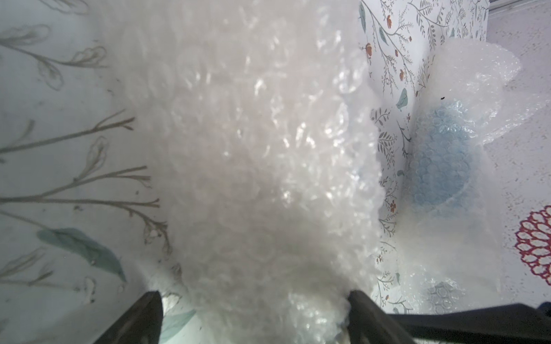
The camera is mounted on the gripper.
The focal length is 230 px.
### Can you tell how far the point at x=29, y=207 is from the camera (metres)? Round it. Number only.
0.07

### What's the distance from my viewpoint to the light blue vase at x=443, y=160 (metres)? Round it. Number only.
0.27

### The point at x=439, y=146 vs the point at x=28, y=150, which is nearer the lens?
point at x=28, y=150

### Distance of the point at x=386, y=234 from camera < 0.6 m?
Yes

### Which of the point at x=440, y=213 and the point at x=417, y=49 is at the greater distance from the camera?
point at x=417, y=49

